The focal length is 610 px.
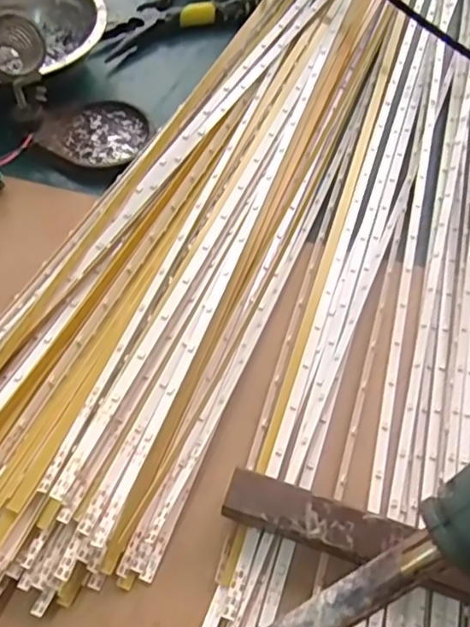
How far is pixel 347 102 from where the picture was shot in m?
0.426

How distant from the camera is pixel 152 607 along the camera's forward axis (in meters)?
0.255

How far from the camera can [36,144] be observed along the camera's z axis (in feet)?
1.310

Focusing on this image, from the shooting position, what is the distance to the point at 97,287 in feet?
1.093

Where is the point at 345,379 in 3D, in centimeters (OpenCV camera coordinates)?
(5.7, 3.4, 31.5)

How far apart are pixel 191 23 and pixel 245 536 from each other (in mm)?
386

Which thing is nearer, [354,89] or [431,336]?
[431,336]

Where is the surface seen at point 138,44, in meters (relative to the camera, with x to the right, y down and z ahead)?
(-0.072, -0.202, 0.468)

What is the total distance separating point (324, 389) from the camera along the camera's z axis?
1.026 feet

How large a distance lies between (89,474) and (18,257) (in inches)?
5.90

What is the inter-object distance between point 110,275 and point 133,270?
0.013m

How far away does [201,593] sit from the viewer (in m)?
0.259

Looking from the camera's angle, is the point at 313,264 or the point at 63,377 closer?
the point at 63,377

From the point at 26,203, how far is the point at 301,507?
251 mm

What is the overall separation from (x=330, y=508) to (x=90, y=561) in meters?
0.104

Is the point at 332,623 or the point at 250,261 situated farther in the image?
the point at 250,261

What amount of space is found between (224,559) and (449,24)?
445 mm

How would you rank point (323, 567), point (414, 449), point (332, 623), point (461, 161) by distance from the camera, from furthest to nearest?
point (461, 161), point (414, 449), point (323, 567), point (332, 623)

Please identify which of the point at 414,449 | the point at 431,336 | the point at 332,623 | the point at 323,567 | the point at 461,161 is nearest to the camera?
the point at 332,623

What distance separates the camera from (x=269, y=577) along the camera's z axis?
26.2cm

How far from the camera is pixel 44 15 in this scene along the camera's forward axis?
461 mm

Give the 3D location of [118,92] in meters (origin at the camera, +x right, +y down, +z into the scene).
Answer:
(-0.083, -0.158, 0.444)

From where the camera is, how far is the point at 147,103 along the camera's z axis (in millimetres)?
439
